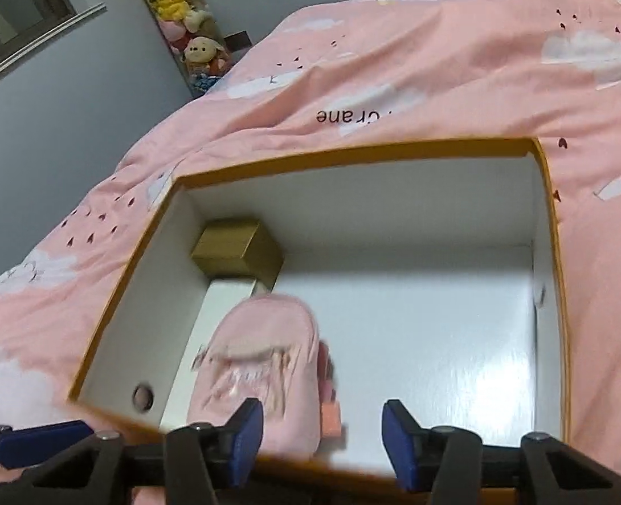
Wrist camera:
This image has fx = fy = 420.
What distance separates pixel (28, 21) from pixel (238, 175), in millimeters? 1776 mm
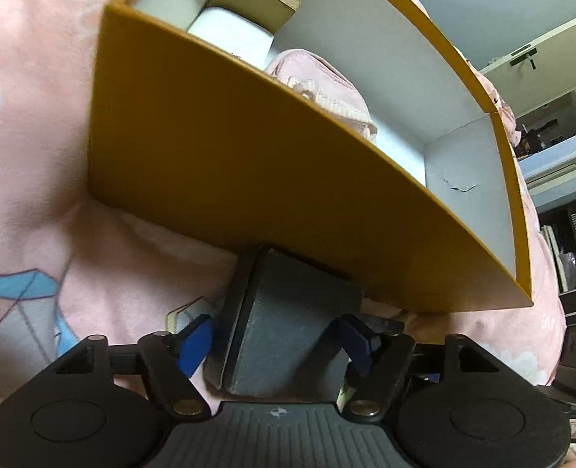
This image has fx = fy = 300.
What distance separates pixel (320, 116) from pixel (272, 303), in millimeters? 88 mm
